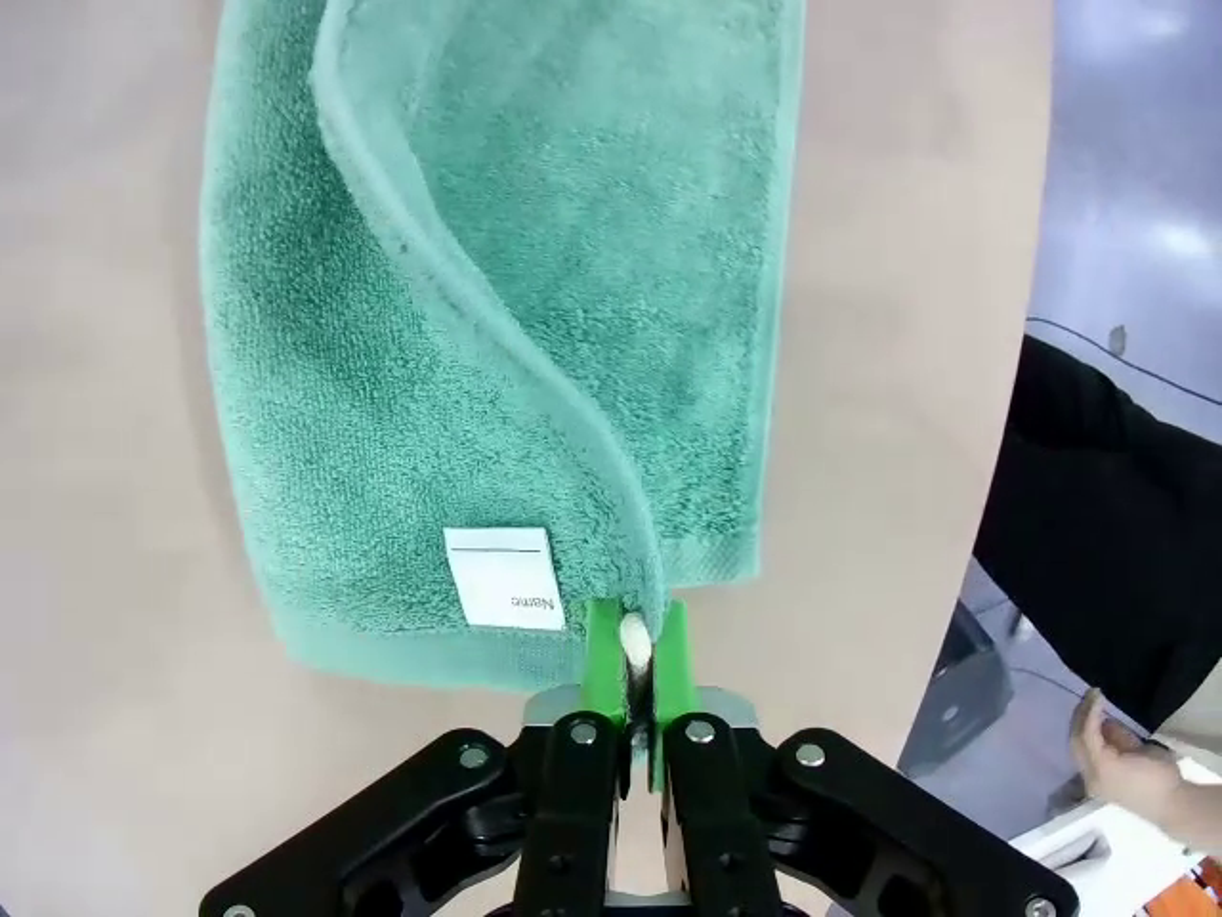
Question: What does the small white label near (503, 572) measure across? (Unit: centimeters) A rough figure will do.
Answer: 3 cm

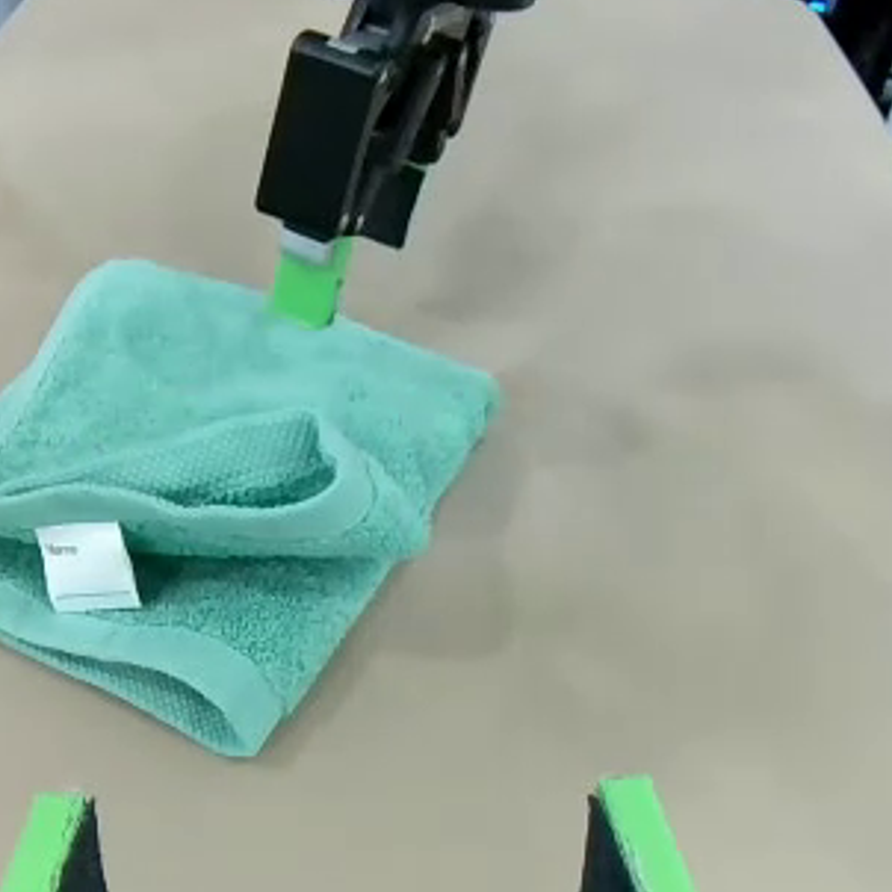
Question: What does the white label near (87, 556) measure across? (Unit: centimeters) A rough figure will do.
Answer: 3 cm

